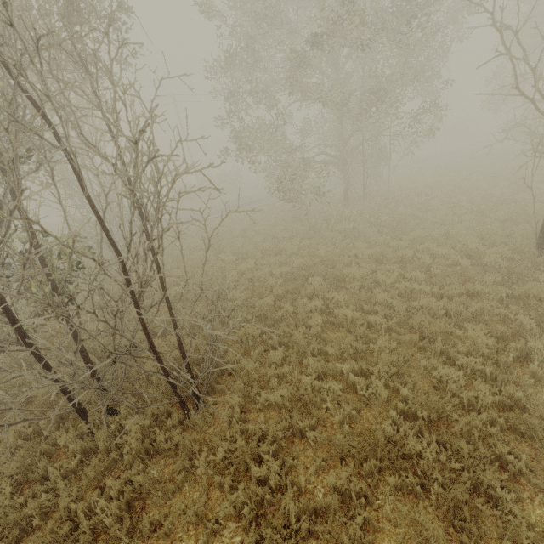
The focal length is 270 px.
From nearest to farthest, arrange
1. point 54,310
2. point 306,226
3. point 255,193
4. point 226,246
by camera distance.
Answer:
point 54,310
point 226,246
point 306,226
point 255,193

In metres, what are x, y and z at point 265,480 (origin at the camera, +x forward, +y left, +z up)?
(4.12, 0.10, -3.16)

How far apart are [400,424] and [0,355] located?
10772mm

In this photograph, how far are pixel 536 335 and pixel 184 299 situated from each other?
9590 millimetres

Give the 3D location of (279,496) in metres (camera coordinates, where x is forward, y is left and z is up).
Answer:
(4.00, -0.11, -3.31)

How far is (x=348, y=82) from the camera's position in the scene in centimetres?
1525

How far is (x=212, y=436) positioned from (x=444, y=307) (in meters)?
5.67

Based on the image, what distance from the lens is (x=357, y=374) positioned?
5629mm

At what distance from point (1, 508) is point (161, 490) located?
7.83 feet

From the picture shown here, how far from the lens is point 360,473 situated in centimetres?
407

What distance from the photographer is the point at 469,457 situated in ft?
12.1

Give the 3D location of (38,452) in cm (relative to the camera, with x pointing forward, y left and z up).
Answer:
(502, 431, -334)

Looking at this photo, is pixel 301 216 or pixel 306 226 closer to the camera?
pixel 306 226

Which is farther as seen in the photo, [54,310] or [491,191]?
[491,191]

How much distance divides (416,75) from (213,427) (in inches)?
611

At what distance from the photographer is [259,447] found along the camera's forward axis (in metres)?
4.35

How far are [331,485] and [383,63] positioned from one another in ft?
51.5

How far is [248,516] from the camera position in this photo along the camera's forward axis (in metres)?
3.60

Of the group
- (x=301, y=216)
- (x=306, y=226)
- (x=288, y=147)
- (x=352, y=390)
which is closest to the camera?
(x=352, y=390)

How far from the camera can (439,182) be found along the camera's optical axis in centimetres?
1794

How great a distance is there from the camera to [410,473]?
3.66 metres

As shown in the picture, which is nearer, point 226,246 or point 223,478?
point 223,478
